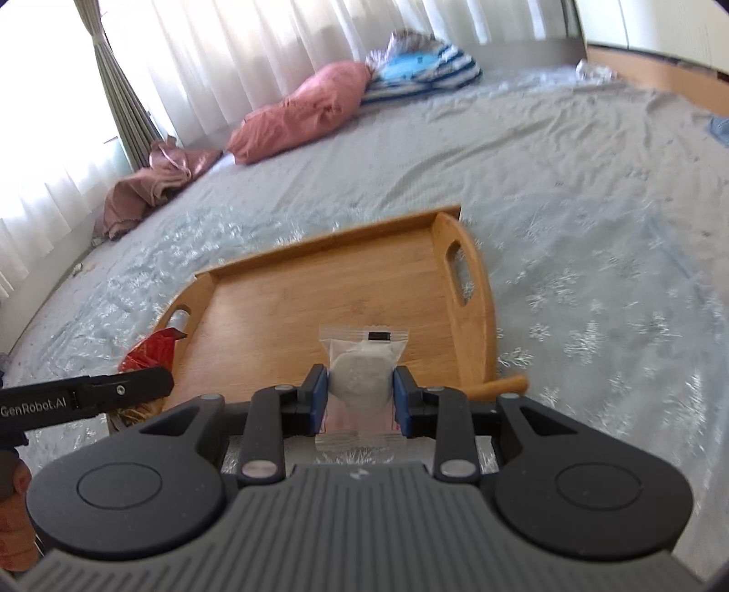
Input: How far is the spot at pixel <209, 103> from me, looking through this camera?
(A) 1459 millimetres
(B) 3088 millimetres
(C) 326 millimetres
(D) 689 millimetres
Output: A
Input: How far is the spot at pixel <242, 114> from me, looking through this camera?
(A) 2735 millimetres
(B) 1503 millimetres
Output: B
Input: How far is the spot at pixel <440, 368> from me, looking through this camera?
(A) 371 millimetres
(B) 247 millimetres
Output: B
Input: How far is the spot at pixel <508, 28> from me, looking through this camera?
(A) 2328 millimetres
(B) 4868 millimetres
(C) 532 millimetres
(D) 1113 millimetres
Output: D
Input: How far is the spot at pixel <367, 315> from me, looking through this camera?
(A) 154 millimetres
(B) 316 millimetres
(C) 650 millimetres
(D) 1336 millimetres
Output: B
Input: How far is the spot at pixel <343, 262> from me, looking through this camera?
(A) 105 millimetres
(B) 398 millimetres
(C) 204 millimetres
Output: B
